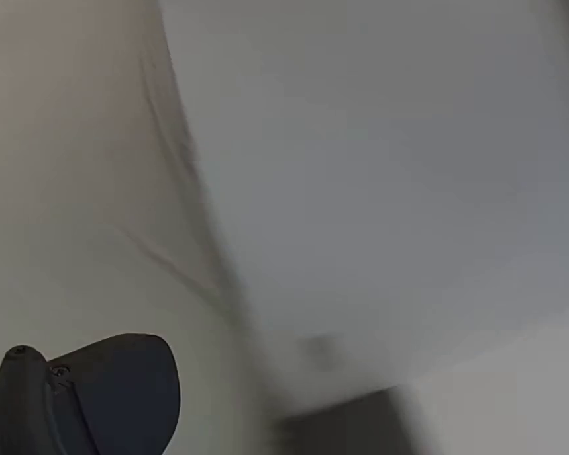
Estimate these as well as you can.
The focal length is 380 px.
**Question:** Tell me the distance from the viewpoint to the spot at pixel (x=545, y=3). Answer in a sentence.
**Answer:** Looking through the camera, the spot at pixel (x=545, y=3) is about 1.28 m away.

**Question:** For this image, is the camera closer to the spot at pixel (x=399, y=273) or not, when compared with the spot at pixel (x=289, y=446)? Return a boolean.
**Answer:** False

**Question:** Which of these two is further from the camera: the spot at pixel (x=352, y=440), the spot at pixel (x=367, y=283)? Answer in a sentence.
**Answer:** In terms of distance to the camera, between the spot at pixel (x=352, y=440) and the spot at pixel (x=367, y=283) the larger belongs to the spot at pixel (x=367, y=283).

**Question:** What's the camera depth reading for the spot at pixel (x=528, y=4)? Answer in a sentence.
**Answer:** Along the camera's viewing axis, the spot at pixel (x=528, y=4) is 1.29 m out.

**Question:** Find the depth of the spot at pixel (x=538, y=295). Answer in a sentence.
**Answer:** Looking through the camera, the spot at pixel (x=538, y=295) is about 1.51 m away.

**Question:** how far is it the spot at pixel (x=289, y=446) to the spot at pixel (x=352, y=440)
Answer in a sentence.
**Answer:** A string stretched from the spot at pixel (x=289, y=446) to the spot at pixel (x=352, y=440) would measure 0.24 m.

